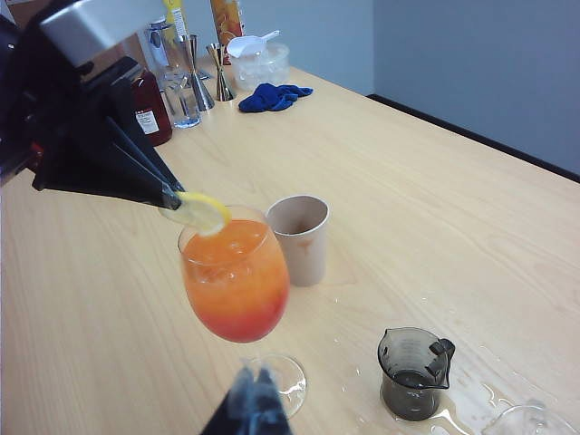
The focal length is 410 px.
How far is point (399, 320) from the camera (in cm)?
45.2
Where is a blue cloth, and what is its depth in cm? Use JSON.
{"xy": [274, 95], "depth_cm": 96.1}
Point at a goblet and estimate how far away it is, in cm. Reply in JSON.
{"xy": [237, 282], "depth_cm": 27.4}
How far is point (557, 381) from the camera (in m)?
0.38
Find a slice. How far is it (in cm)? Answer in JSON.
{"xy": [204, 213], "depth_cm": 29.4}
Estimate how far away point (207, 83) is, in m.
1.09
